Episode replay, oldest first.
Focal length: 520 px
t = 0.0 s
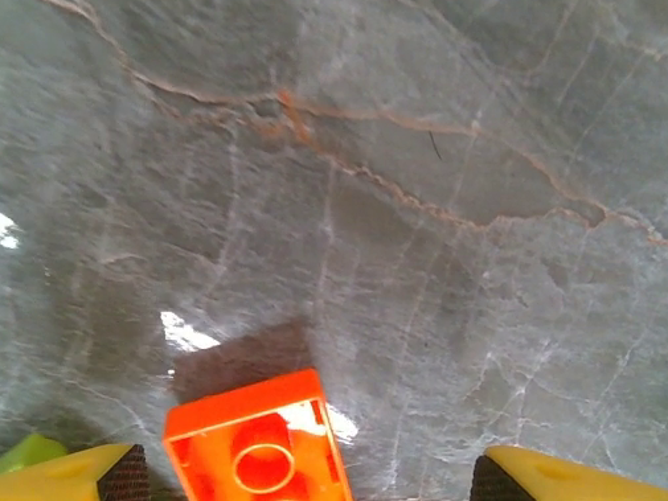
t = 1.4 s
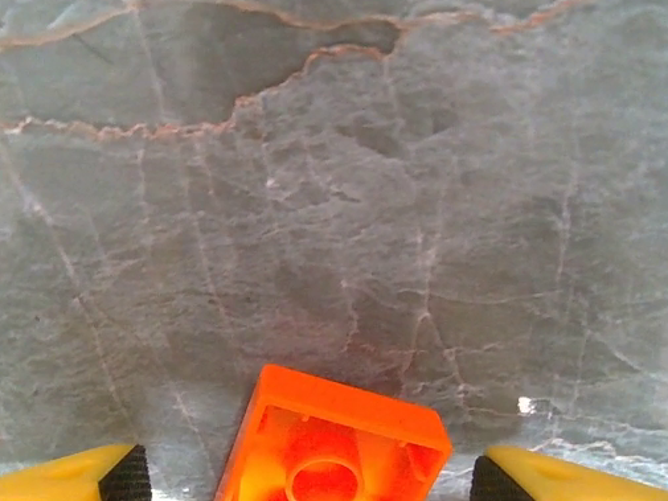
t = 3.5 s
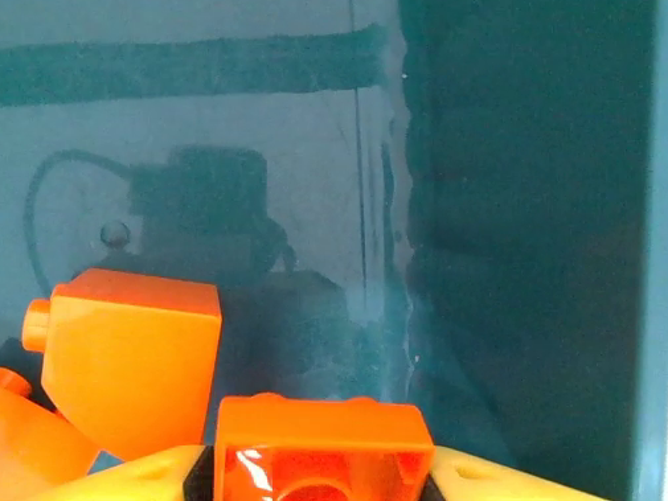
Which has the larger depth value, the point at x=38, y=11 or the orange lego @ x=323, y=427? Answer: point at x=38, y=11
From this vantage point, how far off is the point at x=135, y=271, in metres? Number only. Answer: 0.114
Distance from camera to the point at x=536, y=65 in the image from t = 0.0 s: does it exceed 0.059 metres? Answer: Yes
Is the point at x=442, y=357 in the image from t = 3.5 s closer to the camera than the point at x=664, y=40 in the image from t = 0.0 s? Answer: No
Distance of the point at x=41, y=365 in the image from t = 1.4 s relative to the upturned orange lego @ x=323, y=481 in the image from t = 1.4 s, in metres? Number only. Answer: 0.053
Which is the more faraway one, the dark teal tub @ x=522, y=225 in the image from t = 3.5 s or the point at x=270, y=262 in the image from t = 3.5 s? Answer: point at x=270, y=262 in the image from t = 3.5 s
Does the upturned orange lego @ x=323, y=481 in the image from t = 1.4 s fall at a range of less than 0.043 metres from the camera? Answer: No
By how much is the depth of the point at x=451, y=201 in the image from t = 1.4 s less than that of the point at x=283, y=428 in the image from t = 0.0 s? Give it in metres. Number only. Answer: 0.022
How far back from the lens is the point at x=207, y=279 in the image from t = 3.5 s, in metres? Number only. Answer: 0.119
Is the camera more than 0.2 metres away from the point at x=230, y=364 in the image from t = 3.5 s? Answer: No
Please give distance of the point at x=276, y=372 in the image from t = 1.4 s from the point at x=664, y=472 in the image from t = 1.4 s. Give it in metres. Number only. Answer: 0.081
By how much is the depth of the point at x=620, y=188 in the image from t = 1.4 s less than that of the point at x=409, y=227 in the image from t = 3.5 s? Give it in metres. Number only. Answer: 0.042
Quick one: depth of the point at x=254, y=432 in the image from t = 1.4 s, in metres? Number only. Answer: 0.082
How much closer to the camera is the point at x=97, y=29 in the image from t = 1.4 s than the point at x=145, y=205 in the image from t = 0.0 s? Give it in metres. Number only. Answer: 0.022
